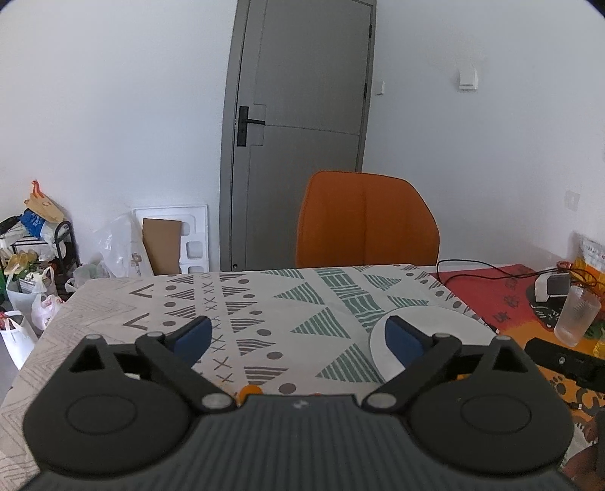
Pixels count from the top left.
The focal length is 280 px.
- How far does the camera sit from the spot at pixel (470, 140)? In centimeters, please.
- 88.9cm
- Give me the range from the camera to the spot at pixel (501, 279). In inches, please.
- 22.7in
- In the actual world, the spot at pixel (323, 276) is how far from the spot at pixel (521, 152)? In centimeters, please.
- 80.4cm
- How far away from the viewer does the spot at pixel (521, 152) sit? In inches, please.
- 26.5in
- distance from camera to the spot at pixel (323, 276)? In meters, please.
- 0.511m
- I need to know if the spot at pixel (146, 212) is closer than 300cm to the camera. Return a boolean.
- True
